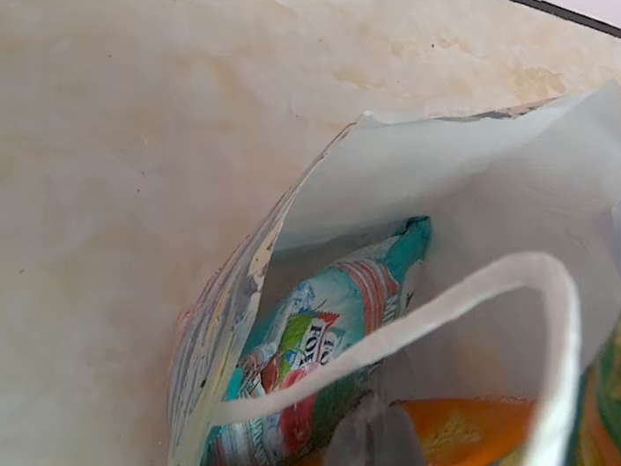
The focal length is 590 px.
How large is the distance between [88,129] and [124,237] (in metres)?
0.076

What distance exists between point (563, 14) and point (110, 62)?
57.0 cm

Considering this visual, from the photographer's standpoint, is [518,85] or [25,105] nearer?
[25,105]

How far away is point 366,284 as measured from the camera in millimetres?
291

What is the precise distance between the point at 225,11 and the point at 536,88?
338mm

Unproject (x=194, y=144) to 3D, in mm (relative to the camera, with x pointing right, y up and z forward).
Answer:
(-83, 64, 436)

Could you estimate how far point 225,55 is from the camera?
1.547ft

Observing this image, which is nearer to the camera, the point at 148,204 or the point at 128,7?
the point at 148,204

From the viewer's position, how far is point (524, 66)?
1.988ft

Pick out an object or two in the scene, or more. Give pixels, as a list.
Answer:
- orange packet [437, 438]
- teal packet [329, 336]

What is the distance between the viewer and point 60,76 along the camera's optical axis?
416 millimetres

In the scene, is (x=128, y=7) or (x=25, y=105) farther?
(x=128, y=7)

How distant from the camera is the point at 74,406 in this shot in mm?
358

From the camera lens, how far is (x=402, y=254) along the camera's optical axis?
1.011 ft

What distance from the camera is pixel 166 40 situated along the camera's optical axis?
1.497 feet

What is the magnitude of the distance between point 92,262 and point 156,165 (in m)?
0.075

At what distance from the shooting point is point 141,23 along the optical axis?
454mm

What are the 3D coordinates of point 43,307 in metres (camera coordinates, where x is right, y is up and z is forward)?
(-0.150, -0.035, 0.368)
